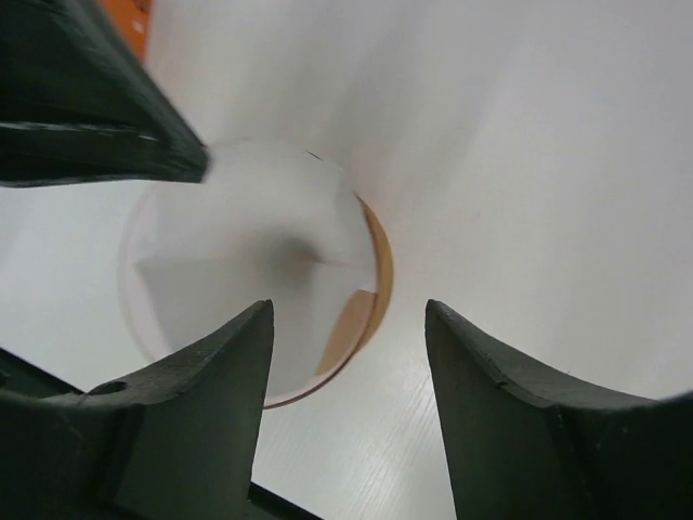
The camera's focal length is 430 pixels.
**The spot at pixel (457, 256) from the spot at pixel (105, 145), distance in mm? A rough figure will do.**
298

**In this picture, how far from the camera is the spot at pixel (288, 494) in mm? A rough figure will do.**
387

**distance from camera to the spot at pixel (666, 231) in mm? A rough figure will do.**
379

